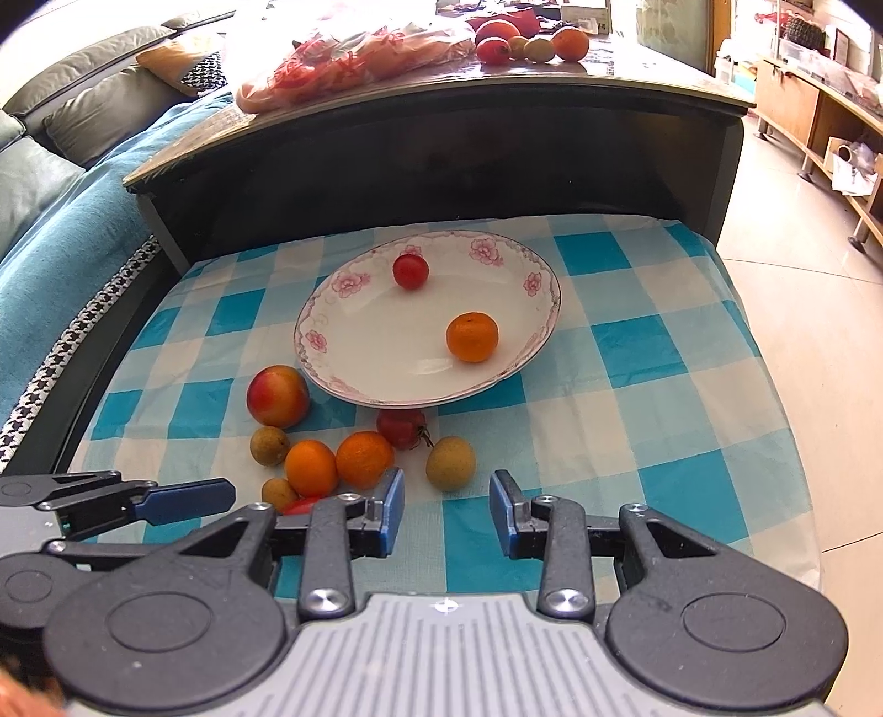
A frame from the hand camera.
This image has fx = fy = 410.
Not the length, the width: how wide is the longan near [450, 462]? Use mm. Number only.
27

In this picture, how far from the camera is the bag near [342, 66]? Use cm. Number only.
26.8

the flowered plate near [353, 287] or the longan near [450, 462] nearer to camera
longan

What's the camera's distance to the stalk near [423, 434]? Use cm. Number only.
23.7

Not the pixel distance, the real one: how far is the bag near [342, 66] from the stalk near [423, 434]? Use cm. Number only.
31.3

